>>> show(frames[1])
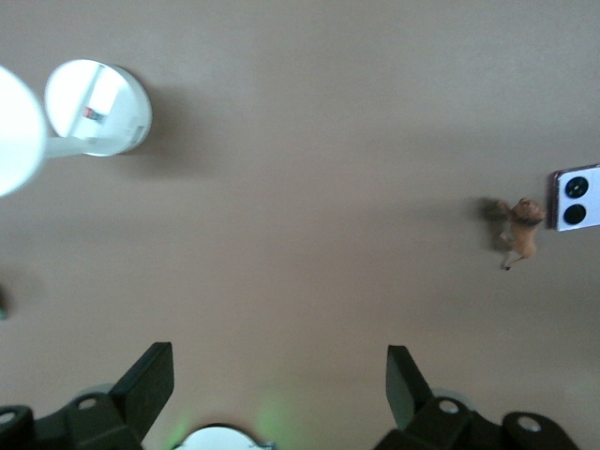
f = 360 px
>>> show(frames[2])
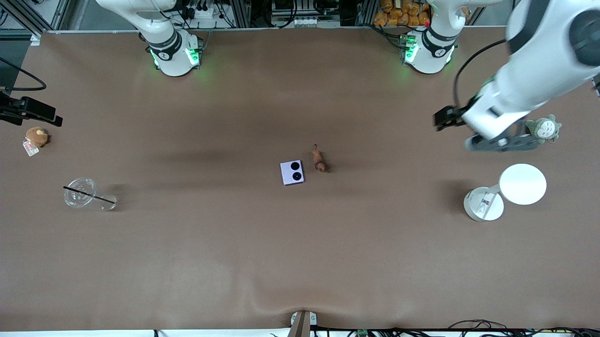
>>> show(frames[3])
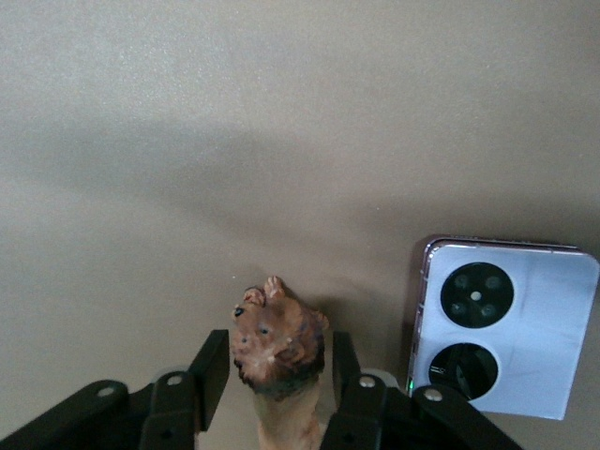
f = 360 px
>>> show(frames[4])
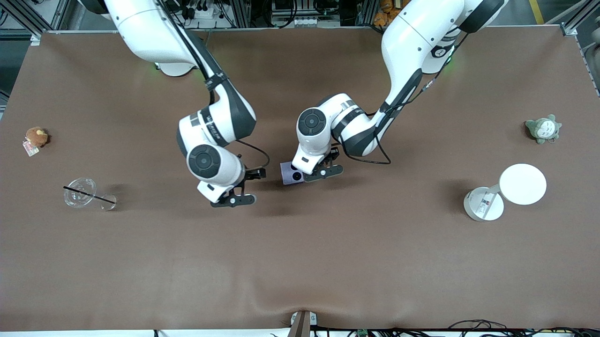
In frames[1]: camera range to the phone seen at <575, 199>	50.7 centimeters
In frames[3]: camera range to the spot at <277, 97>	16.9 centimeters
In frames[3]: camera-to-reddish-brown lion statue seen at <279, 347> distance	12.4 centimeters
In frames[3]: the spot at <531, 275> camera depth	16.0 centimeters
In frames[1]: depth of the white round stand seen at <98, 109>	47.1 centimeters
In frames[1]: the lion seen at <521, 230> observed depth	48.7 centimeters
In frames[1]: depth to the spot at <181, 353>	62.2 centimeters
